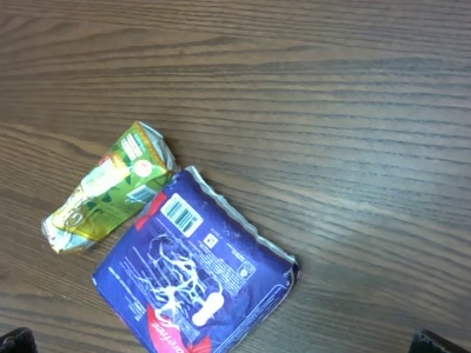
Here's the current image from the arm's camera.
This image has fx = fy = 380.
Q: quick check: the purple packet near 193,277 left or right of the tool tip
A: left
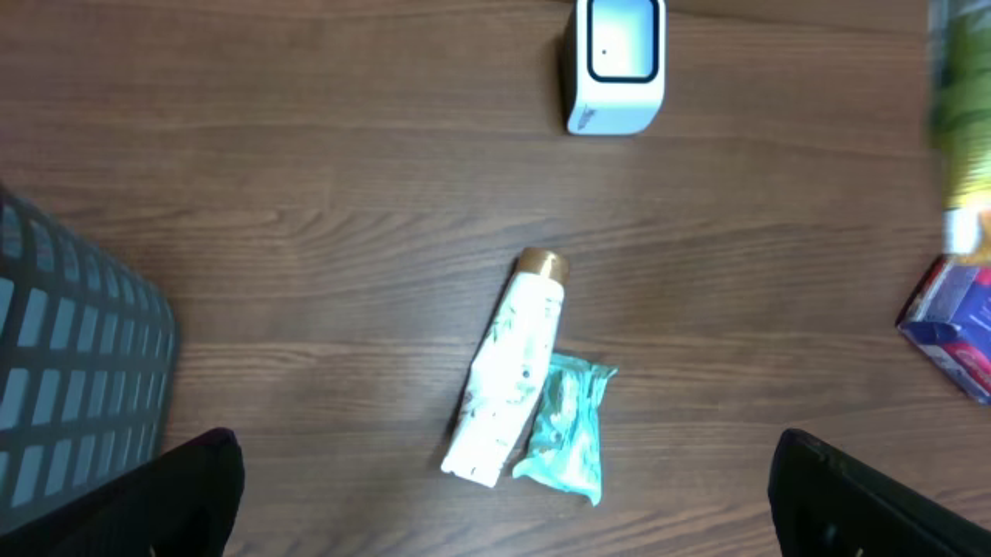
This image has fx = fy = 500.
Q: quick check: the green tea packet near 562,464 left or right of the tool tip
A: right
